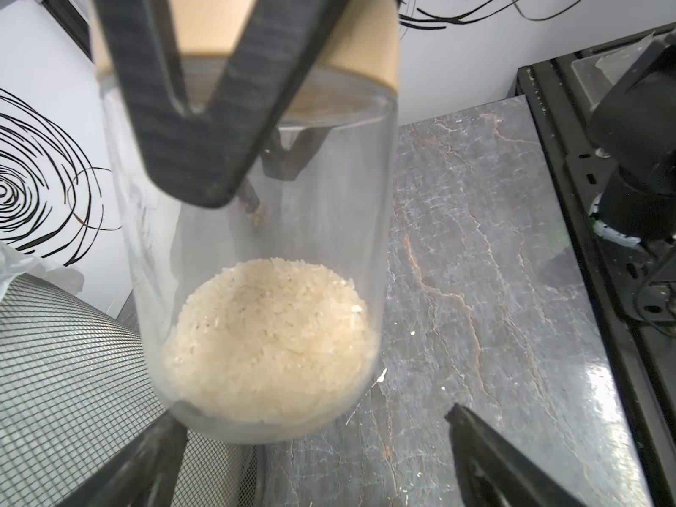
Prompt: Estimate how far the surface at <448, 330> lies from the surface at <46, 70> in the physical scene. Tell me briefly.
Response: Looks like 29.6 inches.

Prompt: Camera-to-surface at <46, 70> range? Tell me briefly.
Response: The camera is 18.1 inches from the surface at <46, 70>.

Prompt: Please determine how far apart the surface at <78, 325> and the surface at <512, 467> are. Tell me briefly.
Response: 9.1 inches or so.

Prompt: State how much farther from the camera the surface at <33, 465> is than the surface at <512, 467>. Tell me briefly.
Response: Roughly 1.9 inches.

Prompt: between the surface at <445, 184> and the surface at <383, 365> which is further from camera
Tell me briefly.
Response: The surface at <445, 184> lies farther out.

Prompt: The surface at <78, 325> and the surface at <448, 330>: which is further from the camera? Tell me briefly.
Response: That's the surface at <448, 330>.

